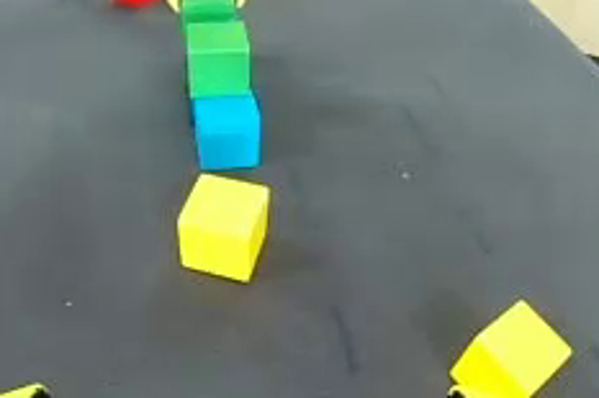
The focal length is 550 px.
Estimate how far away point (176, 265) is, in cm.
23.4
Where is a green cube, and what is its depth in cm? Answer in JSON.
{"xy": [219, 55], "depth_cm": 25.5}
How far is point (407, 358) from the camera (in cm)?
20.7
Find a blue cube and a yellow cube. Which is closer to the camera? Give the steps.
Blue cube: pixel (227, 119), depth ≈ 26.3 cm
Yellow cube: pixel (219, 222), depth ≈ 21.4 cm
Comparison: 21.4 < 26.3
Closer: yellow cube
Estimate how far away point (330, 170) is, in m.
0.283
